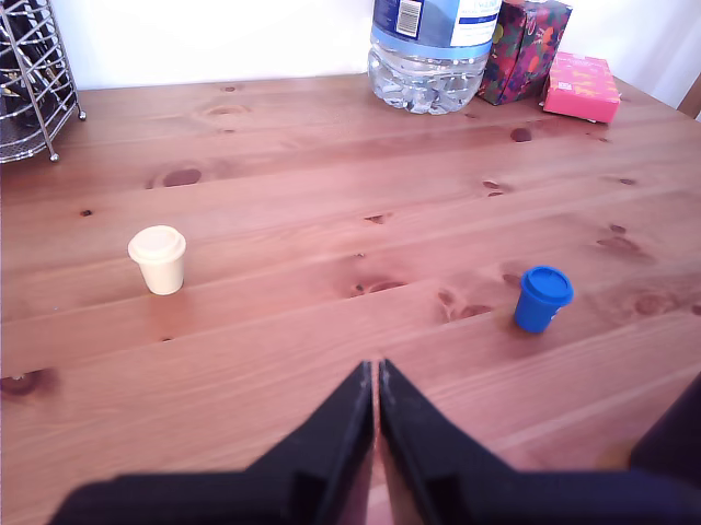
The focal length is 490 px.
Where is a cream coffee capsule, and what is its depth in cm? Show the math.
Location: (159, 259)
Edges: (156, 225), (156, 294)
Size in the image = 294 − 225 = 69 px
True size ≈ 5.0 cm
Depth = focal length × true size / size in the image = 490 × 5.0 / 69 = 35.5 cm
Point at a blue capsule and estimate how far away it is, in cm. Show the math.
Location: (542, 299)
Edges: (515, 322), (561, 272)
Size in the image = √((561 − 515)² + (322 − 272)²) = 68 px
True size ≈ 5.0 cm
Depth = focal length × true size / size in the image = 490 × 5.0 / 68 = 36.0 cm
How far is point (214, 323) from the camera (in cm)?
35.2
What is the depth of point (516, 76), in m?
0.66
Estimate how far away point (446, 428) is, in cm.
9.0
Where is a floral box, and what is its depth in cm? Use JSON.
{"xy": [525, 45], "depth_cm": 63.6}
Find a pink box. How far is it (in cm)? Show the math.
Location: (581, 86)
Edges: (548, 80), (620, 95)
Size in the image = √((620 − 548)² + (95 − 80)²) = 74 px
True size ≈ 9.4 cm
Depth = focal length × true size / size in the image = 490 × 9.4 / 74 = 62.2 cm
